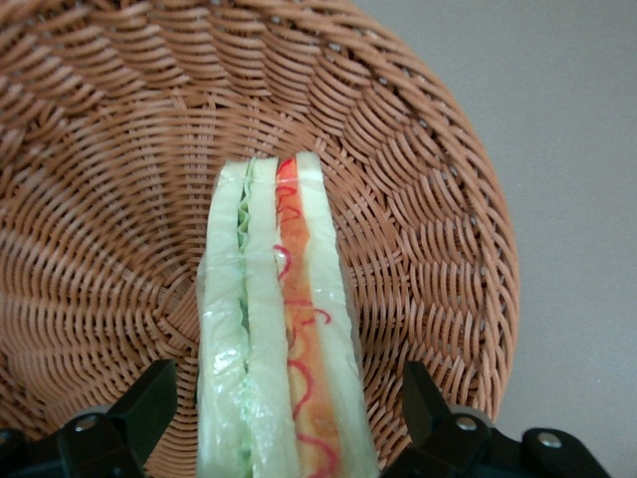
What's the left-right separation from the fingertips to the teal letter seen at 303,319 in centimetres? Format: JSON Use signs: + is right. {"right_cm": null}
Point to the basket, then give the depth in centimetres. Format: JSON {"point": [418, 150], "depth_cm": 16.6}
